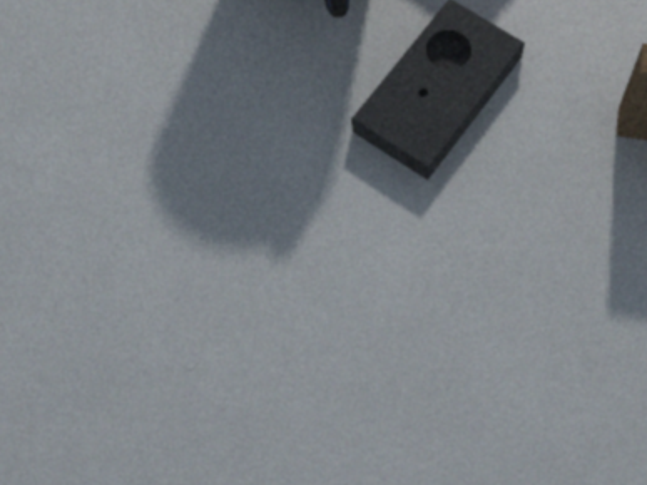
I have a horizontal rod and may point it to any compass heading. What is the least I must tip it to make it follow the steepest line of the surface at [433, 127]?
approximately 0 degrees
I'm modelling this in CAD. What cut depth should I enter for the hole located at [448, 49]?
approximately 0.9 cm
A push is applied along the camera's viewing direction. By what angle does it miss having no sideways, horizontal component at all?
approximately 21 degrees
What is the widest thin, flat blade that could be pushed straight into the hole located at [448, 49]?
approximately 2.2 cm
